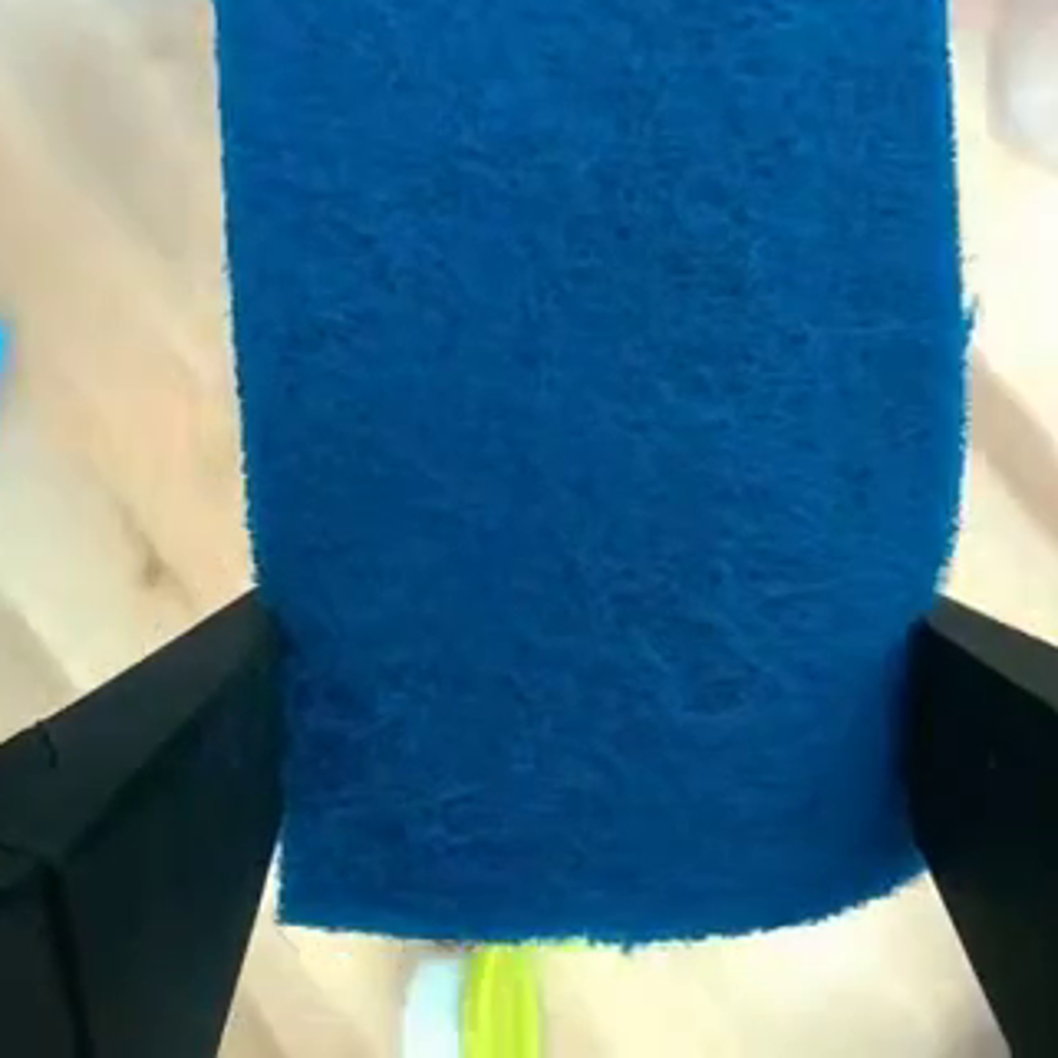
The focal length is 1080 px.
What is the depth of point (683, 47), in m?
0.092
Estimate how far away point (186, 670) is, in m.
0.083
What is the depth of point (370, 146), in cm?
9.4
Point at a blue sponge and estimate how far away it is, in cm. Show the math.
Position in the image: (588, 80)
Edge pixels: (244, 416), (962, 379)
Size in the image = √((962 - 244)² + (416 - 379)²) = 719 px
Physical size ≈ 6.3 cm
Distance = focal length × physical size / size in the image = 1080 × 6.3 / 719 = 9.5 cm
